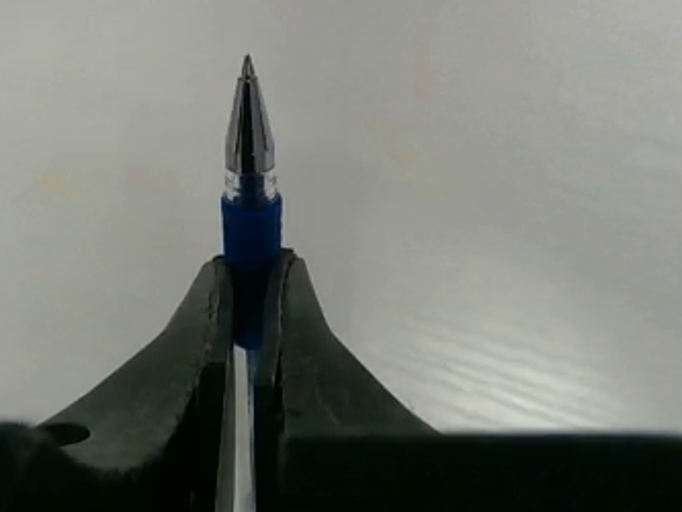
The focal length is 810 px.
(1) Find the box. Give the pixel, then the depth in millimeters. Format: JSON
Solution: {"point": null, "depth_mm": null}
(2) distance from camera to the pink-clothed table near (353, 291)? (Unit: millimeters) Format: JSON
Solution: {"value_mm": null}
